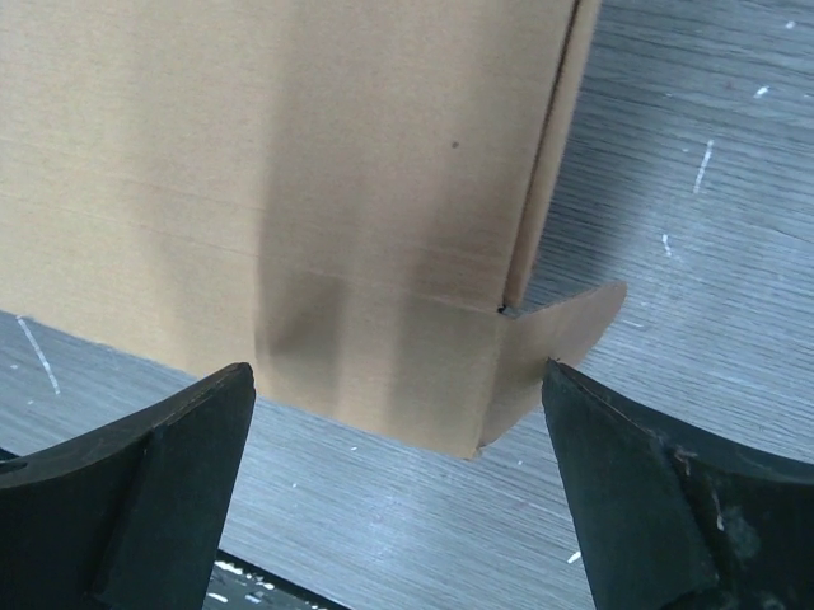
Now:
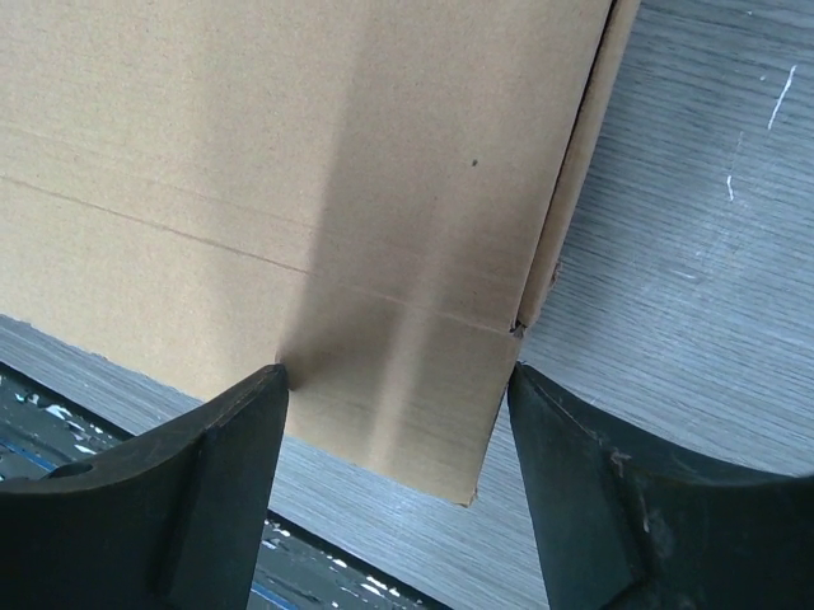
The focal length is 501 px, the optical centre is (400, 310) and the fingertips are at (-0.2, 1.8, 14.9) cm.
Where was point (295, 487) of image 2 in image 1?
[277, 540]
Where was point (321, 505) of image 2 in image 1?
[303, 555]
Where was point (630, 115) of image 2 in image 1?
[572, 182]
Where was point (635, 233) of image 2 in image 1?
[585, 287]
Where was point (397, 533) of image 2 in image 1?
[381, 579]
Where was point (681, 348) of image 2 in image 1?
[635, 390]
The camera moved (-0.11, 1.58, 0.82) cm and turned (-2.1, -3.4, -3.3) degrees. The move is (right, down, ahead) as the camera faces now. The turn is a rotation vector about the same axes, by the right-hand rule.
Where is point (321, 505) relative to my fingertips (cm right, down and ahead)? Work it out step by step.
Match in image 1: (303, 555)
Lens distortion: small, but the shift is too small to rely on once the turn is undone
Depth ≈ 27.0 cm
Right of the camera = (x - centre x) · depth / focal length = (321 - 400) · 27.0 / 501 = -4.3 cm
Down from the camera = (y - centre y) · depth / focal length = (505 - 310) · 27.0 / 501 = 10.5 cm
From the fingertips = (right, down, depth) - fingertips = (-4.3, 10.5, 27.0) - (-0.2, 1.8, 14.9) = (-4.1, 8.7, 12.1) cm
If I closed now, would that point be between the fingertips? no
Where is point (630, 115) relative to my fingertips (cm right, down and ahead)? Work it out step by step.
Match in image 1: (572, 182)
Lens distortion: small
Corrected for the turn = (572, 182) rotated by (2.1, 3.4, 3.3) degrees = (616, 170)
Parallax in y = 170 - 115 = 55 px
Pixels from centre = 170 - 310 = -140 px
Depth = (focal length · move down - pixels from centre · move ahead) / parallax = (501 · 1.58 - (-140) · 0.82) / 55 = (791.58 - (-114.8)) / 55 = 906.38 / 55 = 16.5 cm
Right of the camera = (x - centre x) · depth / focal length = (630 - 400) · 16.5 / 501 = 7.6 cm
Down from the camera = (y - centre y) · depth / focal length = (115 - 310) · 16.5 / 501 = -6.4 cm
From the fingertips = (right, down, depth) - fingertips = (7.6, -6.4, 16.5) - (-0.2, 1.8, 14.9) = (7.8, -8.2, 1.6) cm
If I closed now, would that point be between the fingertips? no
